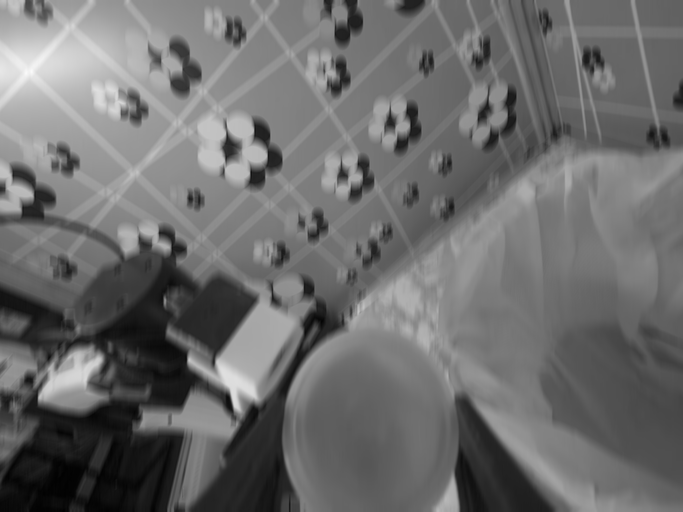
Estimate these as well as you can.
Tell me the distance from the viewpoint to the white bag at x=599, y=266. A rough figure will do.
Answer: 28 cm.
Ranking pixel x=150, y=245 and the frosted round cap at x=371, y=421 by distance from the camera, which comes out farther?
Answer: Pixel x=150, y=245.
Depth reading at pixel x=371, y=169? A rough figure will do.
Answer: 61 cm.
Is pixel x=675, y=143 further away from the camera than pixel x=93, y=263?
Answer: No.
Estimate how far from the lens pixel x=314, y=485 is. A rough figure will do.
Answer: 8 cm.
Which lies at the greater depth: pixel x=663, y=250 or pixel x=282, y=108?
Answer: Pixel x=282, y=108.
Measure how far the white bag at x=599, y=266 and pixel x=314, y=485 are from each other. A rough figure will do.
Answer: 35 cm.
